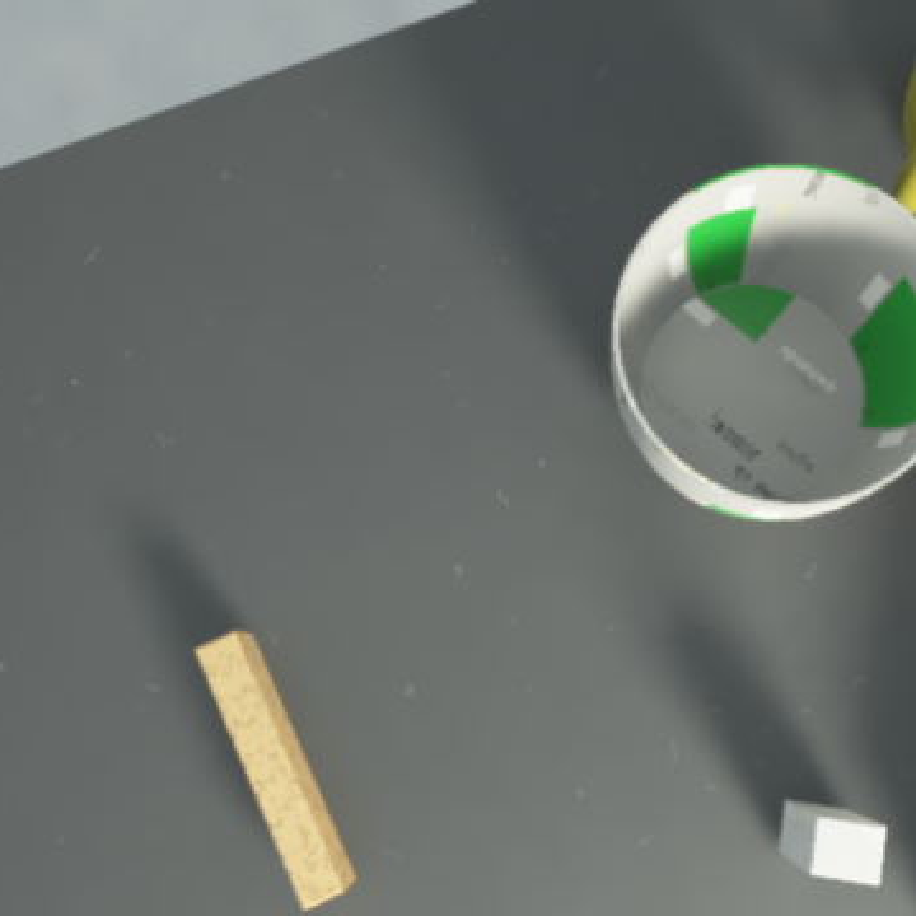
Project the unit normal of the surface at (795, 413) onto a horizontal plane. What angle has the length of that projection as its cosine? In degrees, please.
Approximately 90°.

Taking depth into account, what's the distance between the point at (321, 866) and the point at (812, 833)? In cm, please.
Approximately 14.4 cm.

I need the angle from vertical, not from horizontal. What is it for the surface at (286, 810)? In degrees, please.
Approximately 90°.

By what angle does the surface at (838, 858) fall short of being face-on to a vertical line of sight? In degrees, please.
Approximately 0°.

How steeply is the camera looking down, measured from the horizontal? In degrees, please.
Approximately 79°.

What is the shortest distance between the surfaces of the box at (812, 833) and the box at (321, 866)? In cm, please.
Approximately 13.4 cm.

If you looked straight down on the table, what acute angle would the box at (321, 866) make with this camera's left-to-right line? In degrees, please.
Approximately 66°.

